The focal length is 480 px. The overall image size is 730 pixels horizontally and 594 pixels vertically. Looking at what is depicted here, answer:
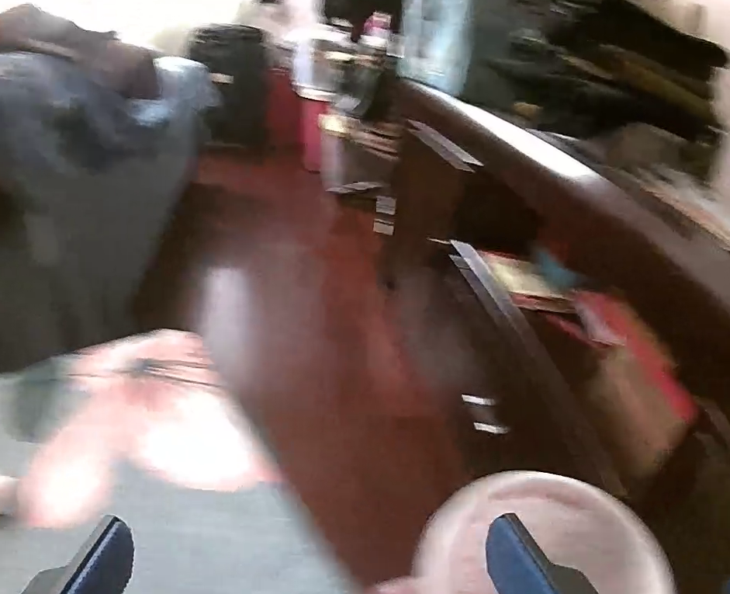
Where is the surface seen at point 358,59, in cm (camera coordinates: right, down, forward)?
(0.1, -90.0, 163.5)

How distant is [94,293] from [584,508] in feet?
2.542

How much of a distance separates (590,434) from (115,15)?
3.056 metres

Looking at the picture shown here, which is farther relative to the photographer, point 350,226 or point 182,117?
point 350,226

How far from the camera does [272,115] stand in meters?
2.527

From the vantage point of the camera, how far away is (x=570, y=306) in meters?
0.772

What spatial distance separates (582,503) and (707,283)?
226mm

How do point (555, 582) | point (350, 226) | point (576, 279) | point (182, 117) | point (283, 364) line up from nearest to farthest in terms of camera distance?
point (555, 582), point (576, 279), point (283, 364), point (182, 117), point (350, 226)

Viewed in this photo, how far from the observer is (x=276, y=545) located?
0.204 meters

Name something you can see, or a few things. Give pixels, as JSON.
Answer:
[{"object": "bin", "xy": [537, 532]}]

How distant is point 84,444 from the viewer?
9.14 inches

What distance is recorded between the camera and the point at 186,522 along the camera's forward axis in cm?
20.5

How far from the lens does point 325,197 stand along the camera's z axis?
211.6 cm

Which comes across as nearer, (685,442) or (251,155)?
(685,442)

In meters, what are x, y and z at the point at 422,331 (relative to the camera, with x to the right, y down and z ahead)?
(0.136, 0.080, 1.119)

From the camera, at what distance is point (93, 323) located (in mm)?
708

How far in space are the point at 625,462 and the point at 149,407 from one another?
0.516 m

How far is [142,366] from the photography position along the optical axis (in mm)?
298
